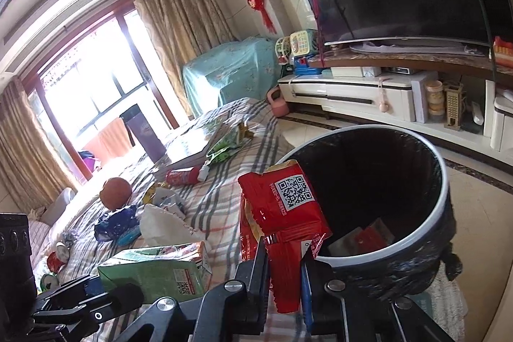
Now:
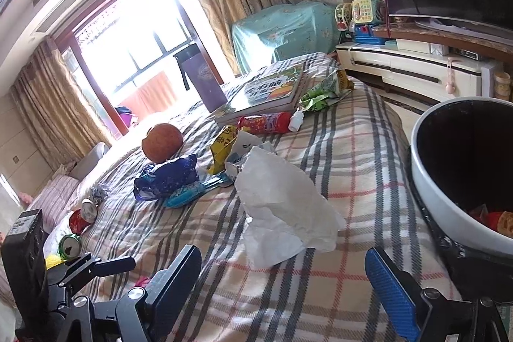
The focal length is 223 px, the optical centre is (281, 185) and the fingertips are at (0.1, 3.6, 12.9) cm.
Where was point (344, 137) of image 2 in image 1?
[229, 185]
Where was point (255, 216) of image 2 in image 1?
[149, 244]
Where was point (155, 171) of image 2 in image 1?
[108, 219]
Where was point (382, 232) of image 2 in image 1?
[230, 253]
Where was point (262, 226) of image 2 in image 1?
[151, 251]
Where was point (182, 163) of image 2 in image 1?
[125, 213]
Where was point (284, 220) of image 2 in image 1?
[164, 246]
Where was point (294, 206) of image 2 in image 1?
[170, 237]
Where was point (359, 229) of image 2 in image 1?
[220, 251]
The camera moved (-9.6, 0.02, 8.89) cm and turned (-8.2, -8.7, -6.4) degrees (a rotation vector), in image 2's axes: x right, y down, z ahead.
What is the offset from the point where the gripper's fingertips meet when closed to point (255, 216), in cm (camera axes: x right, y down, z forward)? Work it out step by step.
Same point in image 1: (149, 244)
Lens distortion: too large to triangulate
Depth: about 14.0 cm
Right of the camera = (x - centre x) * depth / focal length = (255 - 281) * 14.0 / 223 = -1.6 cm
Down from the camera = (y - centre y) * depth / focal length = (216 - 185) * 14.0 / 223 = 1.9 cm
Offset = (right, down, depth) - fingertips = (-1.6, 1.9, 14.0) - (0.1, 3.6, 12.9) = (-1.7, -1.7, 1.1) cm
Between the fingers? maybe
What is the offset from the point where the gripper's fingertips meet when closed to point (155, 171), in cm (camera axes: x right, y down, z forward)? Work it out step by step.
Same point in image 1: (108, 219)
Lens distortion: too large to triangulate
Depth: about 28.7 cm
Right of the camera: about -18.4 cm
Down from the camera: about -2.1 cm
Offset = (right, down, depth) - fingertips = (-18.4, -2.1, 28.7) - (0.1, 3.6, 12.9) = (-18.5, -5.7, 15.8) cm
Between the fingers? no
